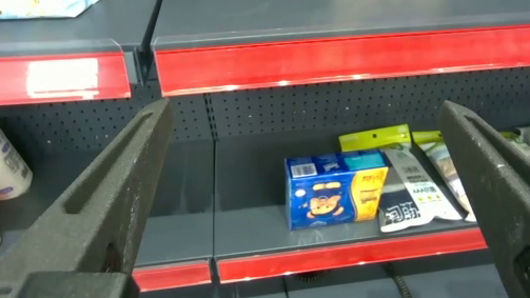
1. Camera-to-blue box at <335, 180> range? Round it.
22in
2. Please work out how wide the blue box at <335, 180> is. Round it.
6in
